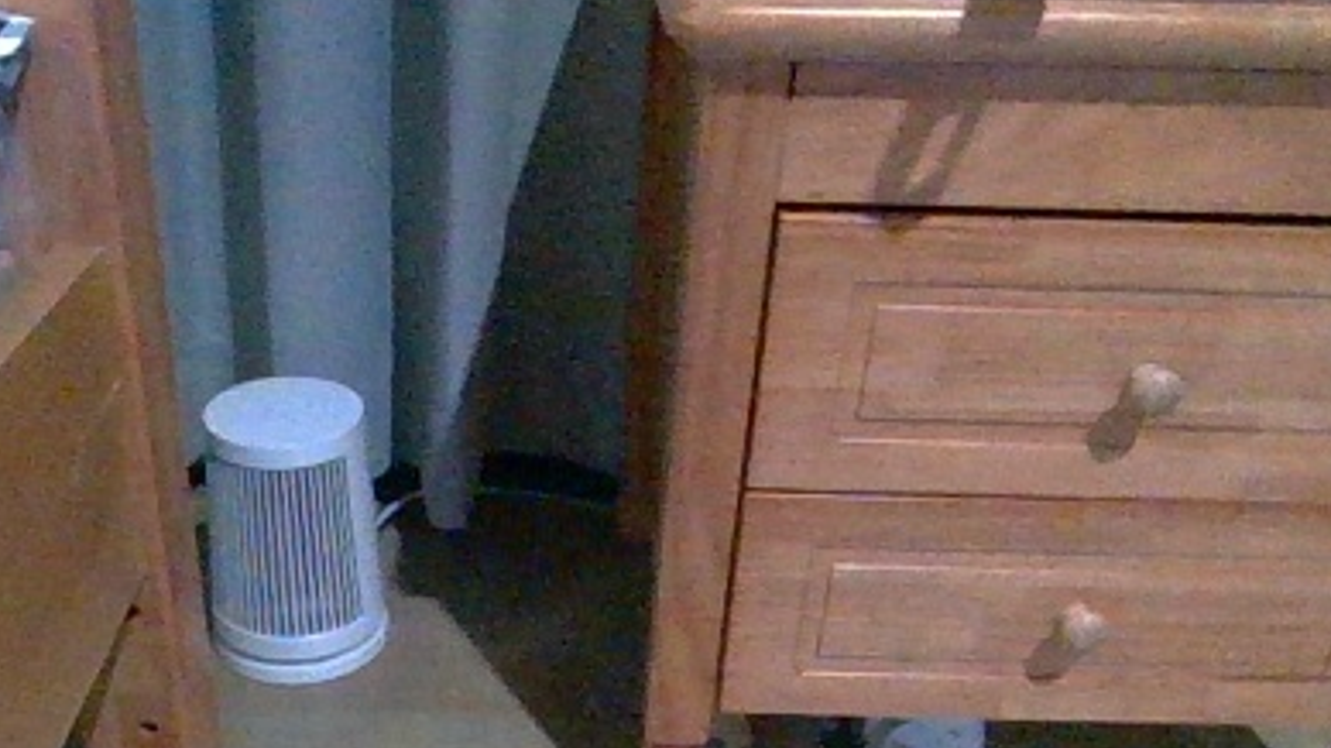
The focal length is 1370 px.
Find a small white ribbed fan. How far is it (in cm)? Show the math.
Location: (296, 591)
Edges: (282, 378), (304, 682)
Span in the image = √((304 - 282)² + (682 - 378)²) = 305 px
True span ≈ 21.4 cm
Distance from the camera = focal length × true span / span in the image = 1370 × 21.4 / 305 = 96.1 cm
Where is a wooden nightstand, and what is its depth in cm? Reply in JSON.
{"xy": [1126, 351], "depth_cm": 67.5}
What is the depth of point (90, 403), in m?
0.562
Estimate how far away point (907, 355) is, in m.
0.679
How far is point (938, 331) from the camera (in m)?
0.671
